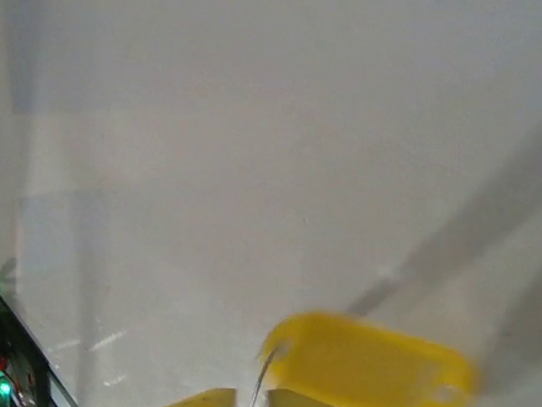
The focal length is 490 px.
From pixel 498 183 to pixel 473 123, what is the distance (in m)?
0.01

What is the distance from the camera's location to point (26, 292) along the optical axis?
0.34 metres

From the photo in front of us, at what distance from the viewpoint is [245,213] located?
0.15m

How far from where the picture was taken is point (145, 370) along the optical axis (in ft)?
0.73

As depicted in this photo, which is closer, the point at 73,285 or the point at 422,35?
the point at 422,35

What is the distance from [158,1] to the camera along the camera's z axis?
16.9cm

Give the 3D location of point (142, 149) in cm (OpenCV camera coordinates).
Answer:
(-5.1, -2.1, 19.2)

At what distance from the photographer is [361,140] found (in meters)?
0.12

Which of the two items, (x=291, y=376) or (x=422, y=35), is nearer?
(x=422, y=35)

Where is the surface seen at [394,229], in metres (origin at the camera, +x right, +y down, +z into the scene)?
(0.029, 0.006, 0.117)

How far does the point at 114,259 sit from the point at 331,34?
0.15m

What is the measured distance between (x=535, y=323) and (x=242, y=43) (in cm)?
10.3

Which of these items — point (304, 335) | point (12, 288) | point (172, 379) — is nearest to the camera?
point (304, 335)

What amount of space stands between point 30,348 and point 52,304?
0.08 m

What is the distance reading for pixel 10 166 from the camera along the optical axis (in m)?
0.32

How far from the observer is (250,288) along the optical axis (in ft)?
0.52

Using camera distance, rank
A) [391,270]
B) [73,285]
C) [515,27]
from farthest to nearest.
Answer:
[73,285] → [391,270] → [515,27]

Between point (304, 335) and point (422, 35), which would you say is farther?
point (304, 335)

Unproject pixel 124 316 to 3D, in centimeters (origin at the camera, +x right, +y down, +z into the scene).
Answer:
(-7.2, 5.5, 23.0)

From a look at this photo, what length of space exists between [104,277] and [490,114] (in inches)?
7.78

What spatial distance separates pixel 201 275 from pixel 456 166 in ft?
0.34

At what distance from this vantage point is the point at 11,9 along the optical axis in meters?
0.27

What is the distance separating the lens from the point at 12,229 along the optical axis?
1.115ft
